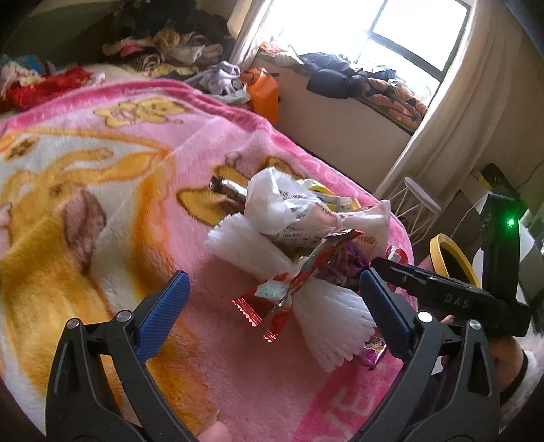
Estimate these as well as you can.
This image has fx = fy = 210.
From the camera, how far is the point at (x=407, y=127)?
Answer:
1.107m.
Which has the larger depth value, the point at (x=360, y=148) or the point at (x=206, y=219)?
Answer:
The point at (x=360, y=148).
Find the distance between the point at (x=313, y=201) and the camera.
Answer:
0.167m.
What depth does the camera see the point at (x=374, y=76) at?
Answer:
1.136m.
